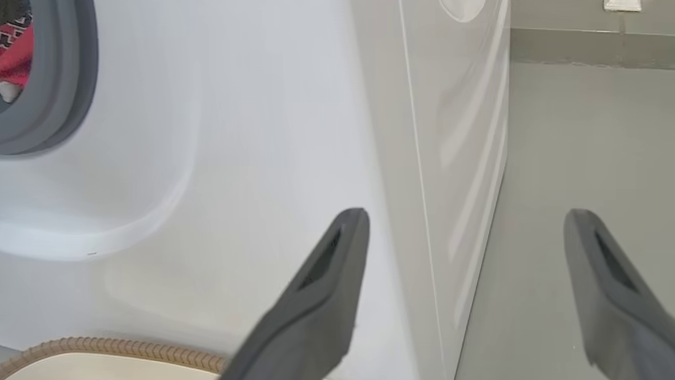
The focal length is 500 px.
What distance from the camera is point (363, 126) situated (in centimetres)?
21.6

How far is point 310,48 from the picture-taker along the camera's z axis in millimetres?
200

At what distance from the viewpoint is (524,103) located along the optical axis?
858 millimetres

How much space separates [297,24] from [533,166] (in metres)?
0.61

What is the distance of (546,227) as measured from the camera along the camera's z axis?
0.62m

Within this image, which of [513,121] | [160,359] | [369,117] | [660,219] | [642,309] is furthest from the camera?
[513,121]

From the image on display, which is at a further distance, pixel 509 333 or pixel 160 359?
pixel 509 333

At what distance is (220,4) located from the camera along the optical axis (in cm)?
20.5

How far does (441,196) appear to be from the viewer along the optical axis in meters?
0.34

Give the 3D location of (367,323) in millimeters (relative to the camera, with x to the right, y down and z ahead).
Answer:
(19, 86, 322)

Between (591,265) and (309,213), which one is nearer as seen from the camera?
(591,265)

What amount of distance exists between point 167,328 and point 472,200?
286mm

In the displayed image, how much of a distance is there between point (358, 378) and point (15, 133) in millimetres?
279

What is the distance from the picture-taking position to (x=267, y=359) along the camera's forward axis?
76 mm

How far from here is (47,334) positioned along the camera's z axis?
0.55 m

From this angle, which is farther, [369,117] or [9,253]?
[9,253]

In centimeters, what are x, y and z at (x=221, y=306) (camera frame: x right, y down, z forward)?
(-8.0, 8.3, 37.6)

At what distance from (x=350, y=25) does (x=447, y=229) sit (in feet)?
0.73

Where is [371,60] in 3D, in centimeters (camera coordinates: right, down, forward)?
(1.4, -5.4, 20.6)

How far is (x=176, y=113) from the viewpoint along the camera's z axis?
282mm

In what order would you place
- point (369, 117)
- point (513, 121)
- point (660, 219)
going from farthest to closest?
point (513, 121), point (660, 219), point (369, 117)

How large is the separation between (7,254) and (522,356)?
468 millimetres

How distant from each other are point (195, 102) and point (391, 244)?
11.8 centimetres
